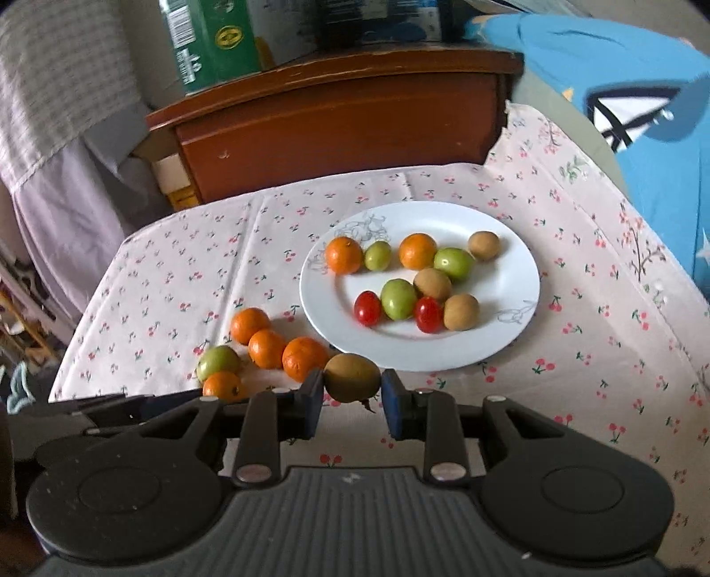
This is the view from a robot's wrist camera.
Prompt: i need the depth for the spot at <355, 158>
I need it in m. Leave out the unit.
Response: 0.419

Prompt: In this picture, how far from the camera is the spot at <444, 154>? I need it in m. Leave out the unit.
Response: 0.410

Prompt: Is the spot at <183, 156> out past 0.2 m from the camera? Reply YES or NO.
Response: YES.

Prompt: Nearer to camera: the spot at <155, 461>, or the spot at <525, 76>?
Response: spot at <155, 461>

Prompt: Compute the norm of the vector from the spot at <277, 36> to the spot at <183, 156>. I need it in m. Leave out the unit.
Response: 0.218

